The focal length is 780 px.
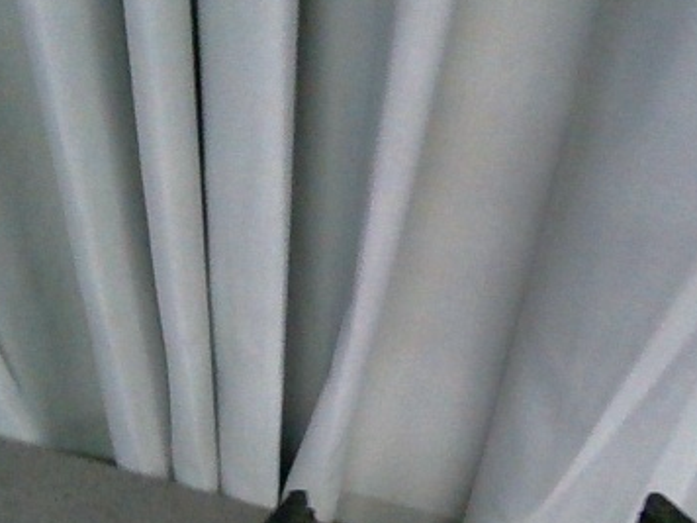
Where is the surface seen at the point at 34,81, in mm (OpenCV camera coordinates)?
(-131, -74, 346)

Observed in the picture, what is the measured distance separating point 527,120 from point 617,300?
0.250ft

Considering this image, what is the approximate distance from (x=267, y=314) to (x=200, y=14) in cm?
12.9

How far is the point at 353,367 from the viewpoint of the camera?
358mm

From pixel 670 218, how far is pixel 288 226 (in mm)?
157

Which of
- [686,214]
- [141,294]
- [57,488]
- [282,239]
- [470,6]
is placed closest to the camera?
[686,214]

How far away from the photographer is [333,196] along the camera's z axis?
13.11 inches

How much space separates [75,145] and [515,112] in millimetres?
187

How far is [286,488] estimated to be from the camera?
1.452 ft

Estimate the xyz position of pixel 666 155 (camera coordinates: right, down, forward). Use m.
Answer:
(0.106, -0.035, 0.257)

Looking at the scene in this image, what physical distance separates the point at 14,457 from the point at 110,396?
0.424 ft

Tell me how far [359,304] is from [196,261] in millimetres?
82

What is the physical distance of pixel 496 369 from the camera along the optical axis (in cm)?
36.0

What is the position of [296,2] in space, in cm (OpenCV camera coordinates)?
(-1.8, -9.2, 29.3)

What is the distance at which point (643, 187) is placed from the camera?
26.8 centimetres

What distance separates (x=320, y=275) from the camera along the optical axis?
357 millimetres

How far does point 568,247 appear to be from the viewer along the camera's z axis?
0.302 m

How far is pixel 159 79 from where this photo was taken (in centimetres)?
32.0

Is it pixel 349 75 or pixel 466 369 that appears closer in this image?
pixel 349 75

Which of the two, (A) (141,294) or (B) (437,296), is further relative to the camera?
(A) (141,294)

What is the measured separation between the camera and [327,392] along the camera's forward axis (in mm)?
378

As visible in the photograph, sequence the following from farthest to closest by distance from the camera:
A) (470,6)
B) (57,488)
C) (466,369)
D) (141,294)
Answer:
(57,488)
(141,294)
(466,369)
(470,6)

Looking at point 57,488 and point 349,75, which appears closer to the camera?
point 349,75
